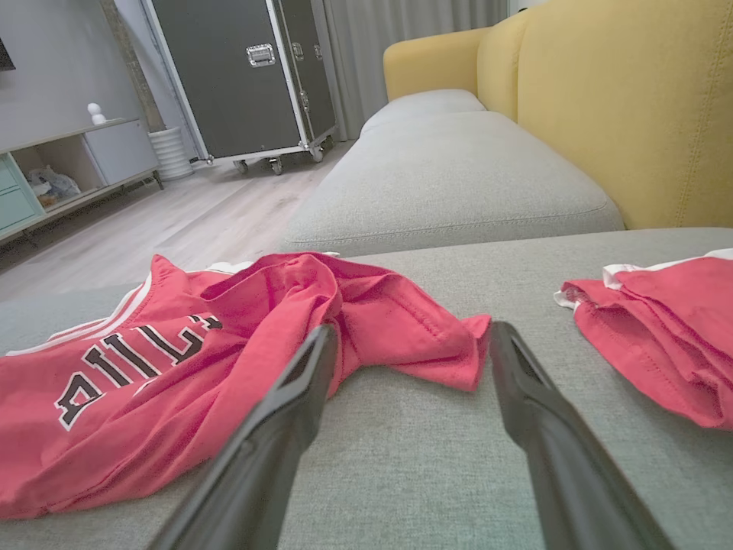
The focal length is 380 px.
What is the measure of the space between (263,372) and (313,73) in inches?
120.90

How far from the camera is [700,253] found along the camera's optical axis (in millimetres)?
316

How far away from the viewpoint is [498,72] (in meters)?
1.617

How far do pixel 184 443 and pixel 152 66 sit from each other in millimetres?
3913

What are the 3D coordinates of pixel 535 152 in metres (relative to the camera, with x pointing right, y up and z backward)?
(0.348, 0.253, -0.763)

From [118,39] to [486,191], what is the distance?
3411 millimetres

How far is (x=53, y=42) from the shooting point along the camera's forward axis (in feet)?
8.555

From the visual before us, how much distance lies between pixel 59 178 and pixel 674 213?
2953 millimetres

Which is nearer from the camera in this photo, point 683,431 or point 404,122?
point 683,431

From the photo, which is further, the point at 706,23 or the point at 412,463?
the point at 706,23

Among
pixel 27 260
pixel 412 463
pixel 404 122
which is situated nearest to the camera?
pixel 412 463

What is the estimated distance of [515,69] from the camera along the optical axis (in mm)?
1398

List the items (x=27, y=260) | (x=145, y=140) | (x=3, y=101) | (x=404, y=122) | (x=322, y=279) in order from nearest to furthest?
(x=322, y=279)
(x=404, y=122)
(x=27, y=260)
(x=3, y=101)
(x=145, y=140)

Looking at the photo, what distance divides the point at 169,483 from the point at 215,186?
9.100 feet

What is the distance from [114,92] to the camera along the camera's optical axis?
9.923 feet

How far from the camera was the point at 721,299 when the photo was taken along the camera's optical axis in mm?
183

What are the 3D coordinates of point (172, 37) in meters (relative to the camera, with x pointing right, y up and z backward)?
(-1.137, 1.392, -2.413)

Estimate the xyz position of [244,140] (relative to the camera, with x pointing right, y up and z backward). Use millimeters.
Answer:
(-789, 871, -2634)

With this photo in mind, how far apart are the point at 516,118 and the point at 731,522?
1.560m

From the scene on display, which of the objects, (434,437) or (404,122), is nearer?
(434,437)

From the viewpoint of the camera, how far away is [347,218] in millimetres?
627

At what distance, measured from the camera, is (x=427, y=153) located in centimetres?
84.1

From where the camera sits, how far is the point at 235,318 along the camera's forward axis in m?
0.261
